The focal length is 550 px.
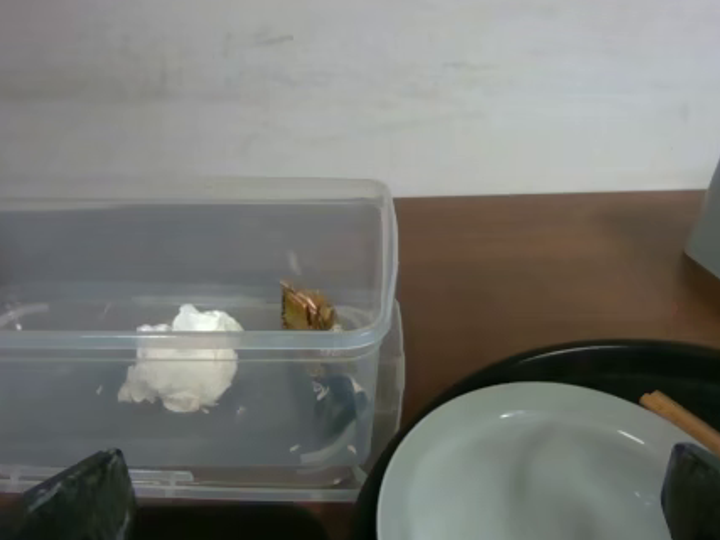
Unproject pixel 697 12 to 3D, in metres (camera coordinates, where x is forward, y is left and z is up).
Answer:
(0.547, -0.352, 0.269)

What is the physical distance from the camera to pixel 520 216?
58.7 cm

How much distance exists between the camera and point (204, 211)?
408 mm

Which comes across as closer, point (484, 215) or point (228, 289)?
point (228, 289)

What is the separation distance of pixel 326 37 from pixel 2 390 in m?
0.421

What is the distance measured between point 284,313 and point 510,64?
0.360 m

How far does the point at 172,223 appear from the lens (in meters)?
0.417

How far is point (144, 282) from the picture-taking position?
44.5 centimetres

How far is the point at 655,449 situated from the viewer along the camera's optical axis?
0.967ft

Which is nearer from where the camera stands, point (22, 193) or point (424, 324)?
point (424, 324)

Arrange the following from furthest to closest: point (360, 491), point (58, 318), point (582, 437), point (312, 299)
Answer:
point (58, 318), point (312, 299), point (582, 437), point (360, 491)

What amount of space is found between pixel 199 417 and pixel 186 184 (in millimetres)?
391

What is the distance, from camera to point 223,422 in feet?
0.891

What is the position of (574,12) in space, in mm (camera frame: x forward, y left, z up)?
(543, -218, 261)

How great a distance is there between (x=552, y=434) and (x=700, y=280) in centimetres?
26.3

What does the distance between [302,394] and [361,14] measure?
0.414 m

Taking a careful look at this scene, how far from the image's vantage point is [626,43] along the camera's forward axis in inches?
22.01

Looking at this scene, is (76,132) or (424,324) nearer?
(424,324)

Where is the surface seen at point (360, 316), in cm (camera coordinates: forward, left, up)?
(41.9, -0.1, -3.6)

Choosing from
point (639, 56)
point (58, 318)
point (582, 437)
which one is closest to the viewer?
point (582, 437)

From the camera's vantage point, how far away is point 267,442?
0.281 meters

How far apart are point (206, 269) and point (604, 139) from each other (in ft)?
1.504

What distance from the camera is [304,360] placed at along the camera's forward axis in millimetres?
242
